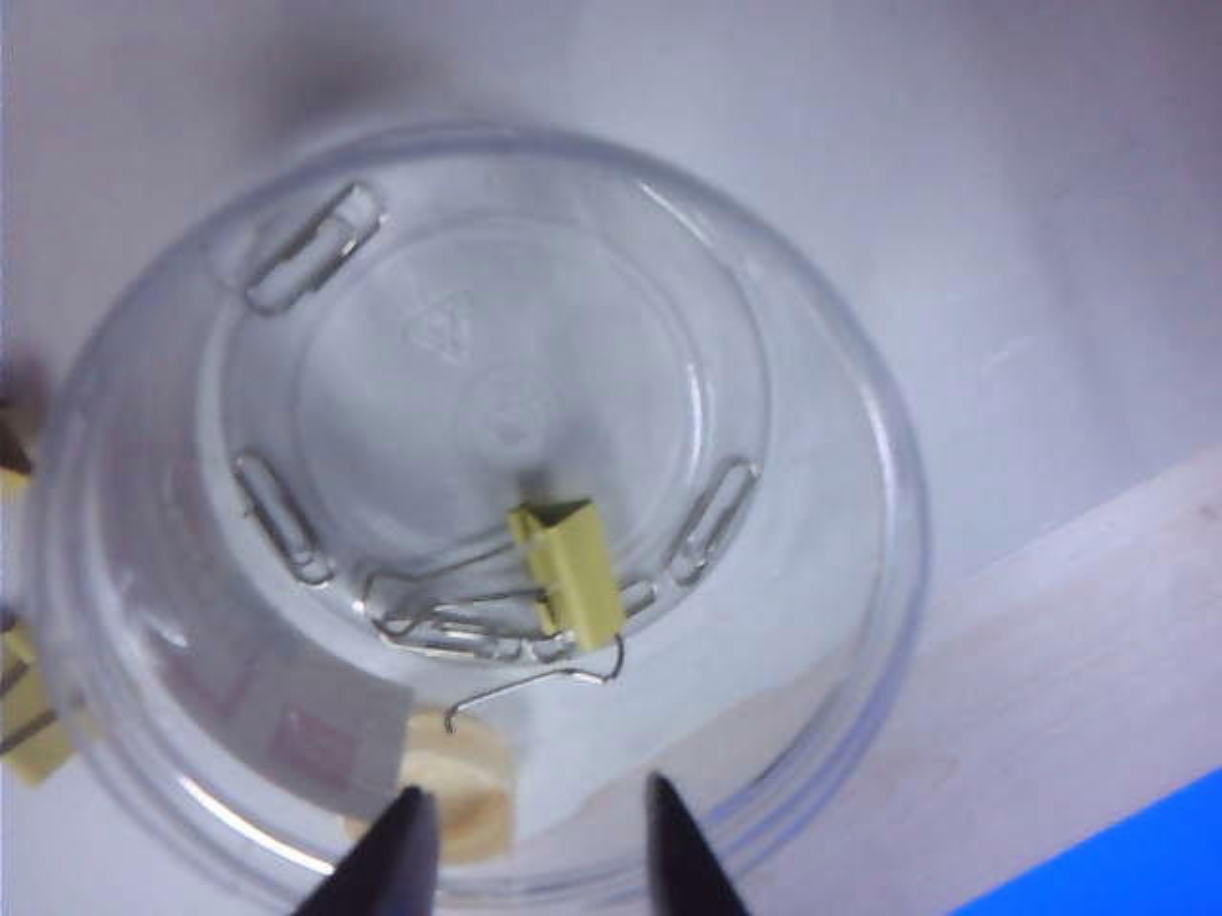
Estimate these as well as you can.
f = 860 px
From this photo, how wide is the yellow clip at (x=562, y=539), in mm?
13 millimeters
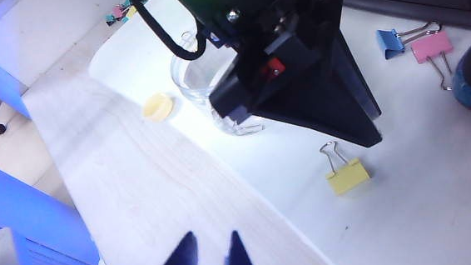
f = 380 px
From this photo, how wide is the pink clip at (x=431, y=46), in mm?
17 millimeters
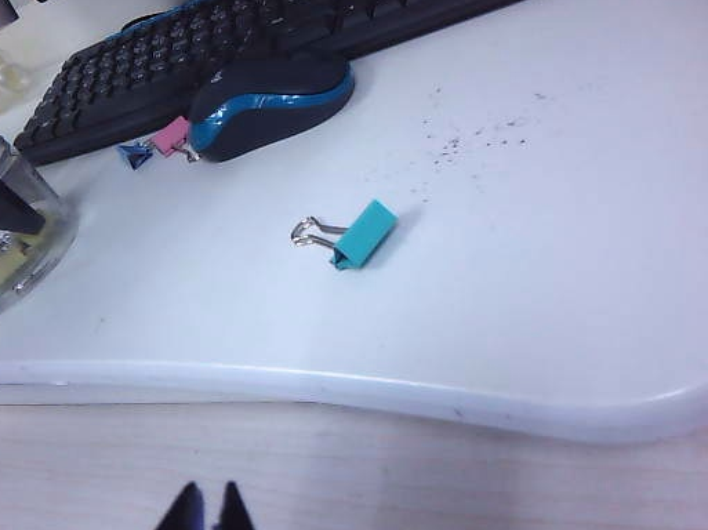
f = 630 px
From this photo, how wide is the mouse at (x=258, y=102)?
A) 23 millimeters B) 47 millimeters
B
